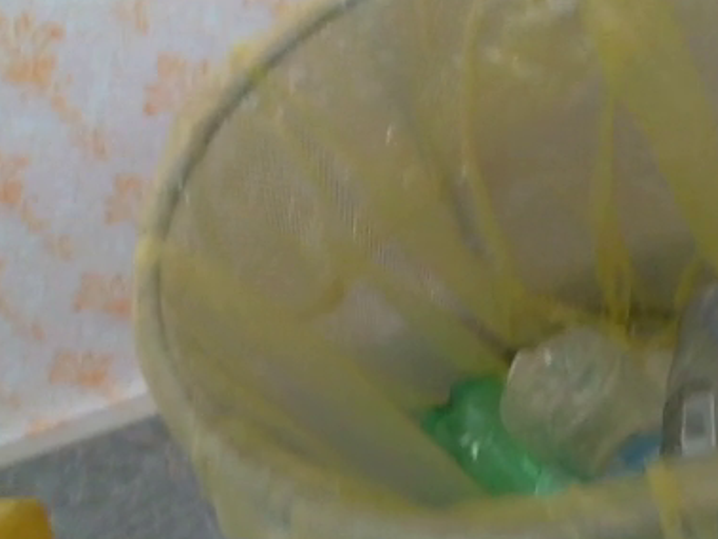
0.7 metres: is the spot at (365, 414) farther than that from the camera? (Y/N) N
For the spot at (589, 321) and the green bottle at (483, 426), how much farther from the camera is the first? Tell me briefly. 0.067 metres, approximately.
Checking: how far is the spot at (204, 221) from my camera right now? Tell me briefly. 0.284 metres, roughly.
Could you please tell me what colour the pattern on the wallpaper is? Orange.
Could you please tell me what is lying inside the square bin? The bin is round, not square; it holds plastic items.
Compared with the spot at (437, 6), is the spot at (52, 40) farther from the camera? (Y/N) Y
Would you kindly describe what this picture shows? The picture looks down into a bin lined with a thin yellow bag, with a few discarded plastic items at the bottom, beside a wall with patterned wallpaper and a grey floor.
